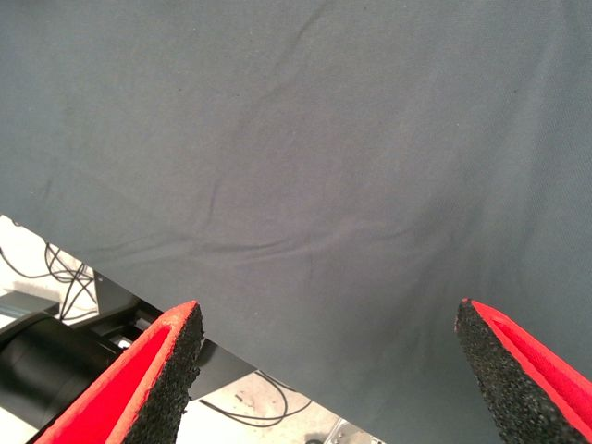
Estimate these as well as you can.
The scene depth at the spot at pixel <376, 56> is 7.9 in.
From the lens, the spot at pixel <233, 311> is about 9.8 in away.
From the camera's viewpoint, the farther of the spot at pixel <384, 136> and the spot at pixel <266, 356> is the spot at pixel <266, 356>.
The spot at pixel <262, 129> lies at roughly 8.6 in from the camera.
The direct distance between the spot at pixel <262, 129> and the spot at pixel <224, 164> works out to 1.3 in.
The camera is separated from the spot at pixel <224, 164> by 9.0 in.
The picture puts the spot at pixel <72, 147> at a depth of 9.6 in.
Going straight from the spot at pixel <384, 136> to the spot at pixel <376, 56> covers 1.7 in.
